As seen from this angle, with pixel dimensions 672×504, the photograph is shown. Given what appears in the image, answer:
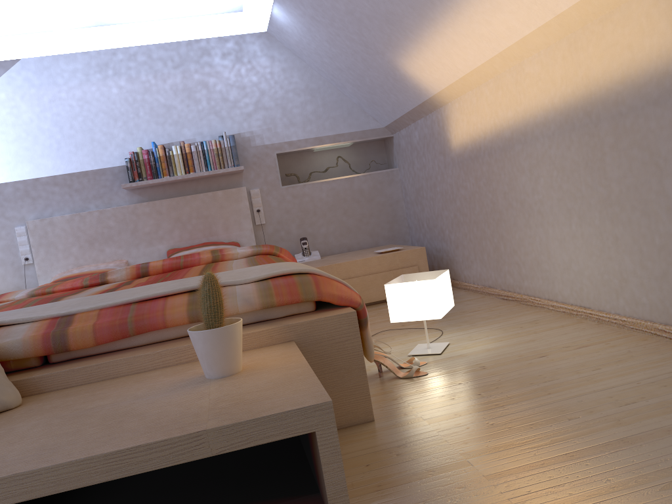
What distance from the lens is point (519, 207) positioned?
309 cm

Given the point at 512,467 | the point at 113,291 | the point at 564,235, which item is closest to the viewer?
the point at 512,467

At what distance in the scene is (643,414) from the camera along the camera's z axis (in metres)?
1.56

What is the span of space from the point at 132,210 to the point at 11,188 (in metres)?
0.91

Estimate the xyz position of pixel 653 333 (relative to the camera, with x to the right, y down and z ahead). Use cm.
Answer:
(121, 31, 222)

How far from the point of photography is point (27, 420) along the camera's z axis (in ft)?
4.59

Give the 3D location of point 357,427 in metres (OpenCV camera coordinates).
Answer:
(0.07, 0.55, 1.82)

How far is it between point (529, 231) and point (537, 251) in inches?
4.4

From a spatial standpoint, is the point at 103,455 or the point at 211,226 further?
the point at 211,226

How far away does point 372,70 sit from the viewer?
4054 mm

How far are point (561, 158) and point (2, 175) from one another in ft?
12.9

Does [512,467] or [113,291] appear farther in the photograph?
[113,291]

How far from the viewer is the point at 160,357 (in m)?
1.71

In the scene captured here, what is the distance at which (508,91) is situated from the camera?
118 inches

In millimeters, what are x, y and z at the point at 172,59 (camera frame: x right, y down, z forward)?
(-1290, -1518, 4586)

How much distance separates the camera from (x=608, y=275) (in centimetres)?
247

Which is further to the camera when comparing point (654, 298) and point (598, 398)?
point (654, 298)

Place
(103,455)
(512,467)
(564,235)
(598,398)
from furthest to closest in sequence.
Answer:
(564,235) > (598,398) > (512,467) > (103,455)

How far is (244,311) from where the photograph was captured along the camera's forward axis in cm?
185

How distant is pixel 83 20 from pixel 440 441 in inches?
162

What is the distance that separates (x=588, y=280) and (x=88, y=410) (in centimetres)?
212

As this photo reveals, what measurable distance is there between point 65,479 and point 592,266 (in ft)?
7.33

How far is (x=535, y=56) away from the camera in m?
2.70
